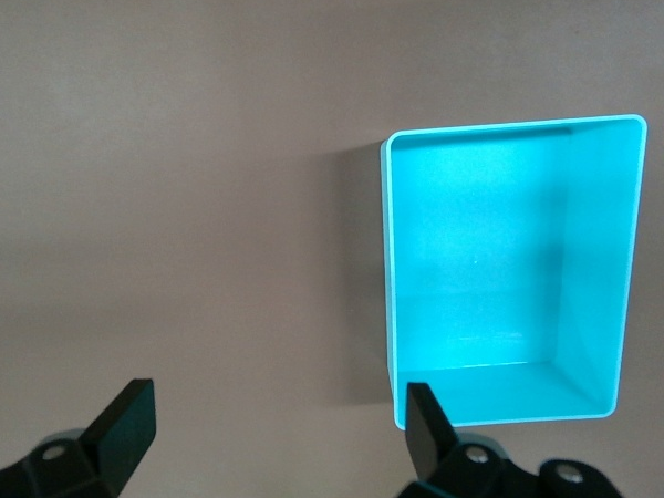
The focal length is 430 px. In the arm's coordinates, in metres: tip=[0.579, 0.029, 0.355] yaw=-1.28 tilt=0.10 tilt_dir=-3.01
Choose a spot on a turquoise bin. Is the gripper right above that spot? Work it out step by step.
Turquoise bin: pixel (510, 219)
Spot straight below the gripper: (304, 222)
Offset right in the picture ≈ 0.249 m
Offset up in the picture ≈ 0.001 m
Picture right, in the arm's axes = (cos(yaw), sin(yaw)) = (cos(-1.28), sin(-1.28)) = (0.287, -0.958)
Picture up, in the arm's axes = (-sin(yaw), cos(yaw)) = (0.958, 0.287)
Move = offset right * picture right + offset up * picture up = 0.249 * (0.287, -0.958) + 0.001 * (0.958, 0.287) = (0.072, -0.238) m
New position = tip + move = (0.579, 0.029) + (0.072, -0.238) = (0.651, -0.209) m
Distance to move = sqrt(0.072^2 + (-0.238)^2) = 0.249 m
Lined up (within 0.02 m)? 0.249 >= 0.02, so no
